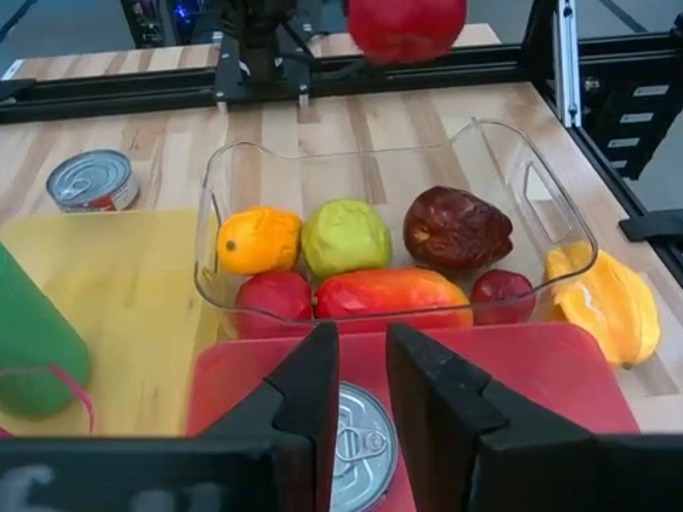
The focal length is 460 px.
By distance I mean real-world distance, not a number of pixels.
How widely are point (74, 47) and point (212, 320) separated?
295.5cm

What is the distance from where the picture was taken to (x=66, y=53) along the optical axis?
258.8cm

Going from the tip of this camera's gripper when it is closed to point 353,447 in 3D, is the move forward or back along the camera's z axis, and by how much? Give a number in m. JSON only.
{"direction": "forward", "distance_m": 0.172}

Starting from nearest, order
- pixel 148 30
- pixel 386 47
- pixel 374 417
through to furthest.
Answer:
pixel 386 47 < pixel 374 417 < pixel 148 30

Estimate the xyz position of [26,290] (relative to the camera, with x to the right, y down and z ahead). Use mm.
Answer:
(-201, 22, 285)

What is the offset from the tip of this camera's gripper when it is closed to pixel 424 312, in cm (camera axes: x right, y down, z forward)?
(4.9, 1.7, 19.8)

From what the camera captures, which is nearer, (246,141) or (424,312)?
(424,312)

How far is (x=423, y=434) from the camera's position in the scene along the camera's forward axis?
0.260 ft

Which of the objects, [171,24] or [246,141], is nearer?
[246,141]

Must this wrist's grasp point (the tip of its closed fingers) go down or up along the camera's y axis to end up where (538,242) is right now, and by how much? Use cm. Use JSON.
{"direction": "up", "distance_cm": 3.2}

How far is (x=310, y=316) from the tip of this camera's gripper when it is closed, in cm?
22.3

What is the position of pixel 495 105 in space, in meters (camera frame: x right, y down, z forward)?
(0.195, -0.190, 0.590)

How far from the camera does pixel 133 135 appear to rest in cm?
56.8

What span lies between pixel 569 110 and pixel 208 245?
1.533 ft

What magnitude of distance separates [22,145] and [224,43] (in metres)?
0.305

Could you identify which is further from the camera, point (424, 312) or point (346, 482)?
point (424, 312)

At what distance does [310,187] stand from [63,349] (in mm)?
279

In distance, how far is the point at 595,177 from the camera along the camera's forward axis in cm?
49.6

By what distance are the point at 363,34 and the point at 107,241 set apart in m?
0.289

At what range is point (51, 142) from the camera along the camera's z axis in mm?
563

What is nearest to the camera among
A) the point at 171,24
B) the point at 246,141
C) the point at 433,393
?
the point at 433,393

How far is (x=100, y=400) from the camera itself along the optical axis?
33.8 cm

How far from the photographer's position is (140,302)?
1.305 feet

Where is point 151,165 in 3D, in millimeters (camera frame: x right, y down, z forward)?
(-221, -105, 528)

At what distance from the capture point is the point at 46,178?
516 mm

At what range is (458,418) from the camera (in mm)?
64

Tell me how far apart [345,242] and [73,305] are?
24.9 cm
